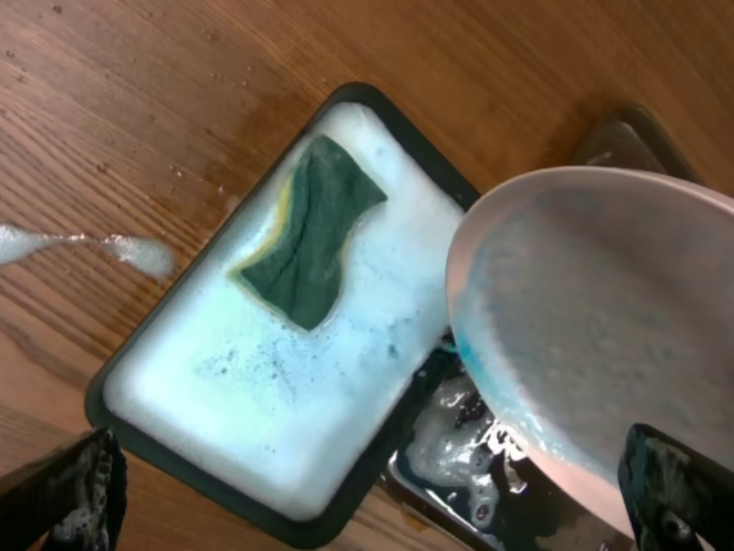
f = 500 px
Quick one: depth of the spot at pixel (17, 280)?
Roughly 29 cm from the viewpoint.

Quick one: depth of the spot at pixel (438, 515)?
Roughly 40 cm from the viewpoint.

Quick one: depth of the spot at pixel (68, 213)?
Roughly 30 cm from the viewpoint.

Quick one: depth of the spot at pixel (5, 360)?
Roughly 29 cm from the viewpoint.

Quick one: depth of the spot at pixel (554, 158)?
Roughly 43 cm from the viewpoint.

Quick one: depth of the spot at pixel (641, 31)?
Roughly 46 cm from the viewpoint.

